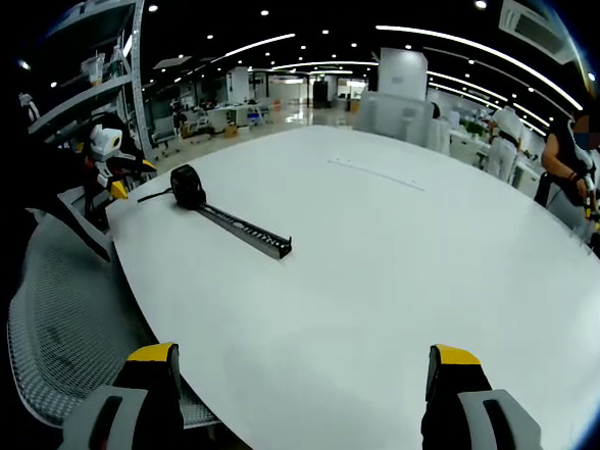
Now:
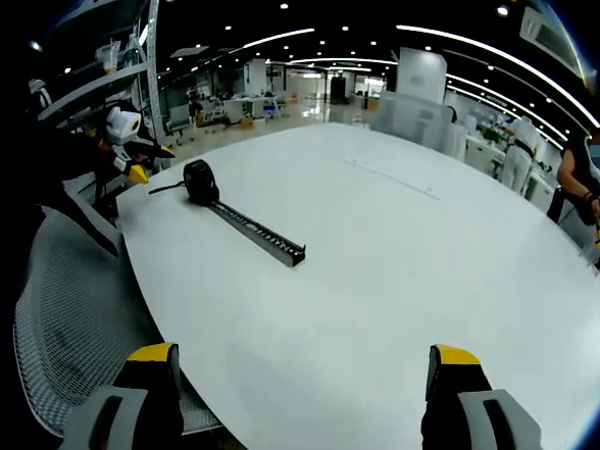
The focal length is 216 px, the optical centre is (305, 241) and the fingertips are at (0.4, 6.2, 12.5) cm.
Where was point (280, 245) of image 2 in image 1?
[266, 239]
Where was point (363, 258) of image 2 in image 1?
[351, 249]
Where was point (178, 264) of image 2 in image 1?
[168, 265]
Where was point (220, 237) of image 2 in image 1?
[209, 237]
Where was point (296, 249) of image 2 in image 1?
[282, 242]
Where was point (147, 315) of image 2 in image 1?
[140, 316]
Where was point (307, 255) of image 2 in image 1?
[294, 248]
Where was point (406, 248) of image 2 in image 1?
[394, 238]
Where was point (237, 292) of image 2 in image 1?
[227, 288]
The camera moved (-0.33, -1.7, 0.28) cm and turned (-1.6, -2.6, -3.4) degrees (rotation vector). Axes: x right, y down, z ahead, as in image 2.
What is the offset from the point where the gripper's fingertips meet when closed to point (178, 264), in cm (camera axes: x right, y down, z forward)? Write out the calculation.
In image 1: (168, 265)
Lens distortion: too large to triangulate
Depth ≈ 27.8 cm
Right of the camera ≈ -18.8 cm
Down from the camera ≈ 3.4 cm
Offset = (right, down, depth) − fingertips = (-18.8, 3.4, 27.8) − (0.4, 6.2, 12.5) = (-19.2, -2.8, 15.3) cm
If I closed now, would that point be between the fingertips? no
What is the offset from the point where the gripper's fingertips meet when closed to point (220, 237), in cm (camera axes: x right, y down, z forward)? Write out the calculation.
In image 1: (209, 237)
Lens distortion: small
With the camera's turn undone = (209, 237) rotated by (1.6, 2.6, 3.4) degrees = (221, 226)
Disparity in y = 226 − 237 = -11 px
Pixels from centre = 226 − 241 = -15 px
Depth = (focal length × move down − pixels from centre × move ahead) ÷ disparity = (216 × (-1.7) − (-15) × 0.28) ÷ (-11) = (-367.2 − (-4.2)) ÷ (-11) = -363 ÷ (-11) = 33.0 cm
Right of the camera ≈ -13.6 cm
Down from the camera ≈ -0.7 cm
Offset = (right, down, depth) − fingertips = (-13.6, -0.7, 33.0) − (0.4, 6.2, 12.5) = (-14.0, -6.9, 20.5) cm
If I closed now, would that point be between the fingertips? no
